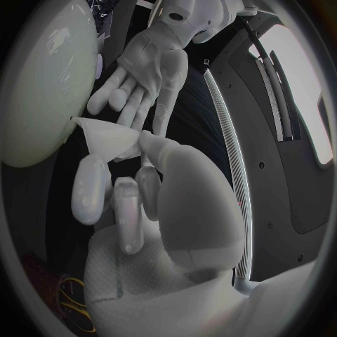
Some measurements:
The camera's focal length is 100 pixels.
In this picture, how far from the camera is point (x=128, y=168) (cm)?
Approx. 56.1 centimeters
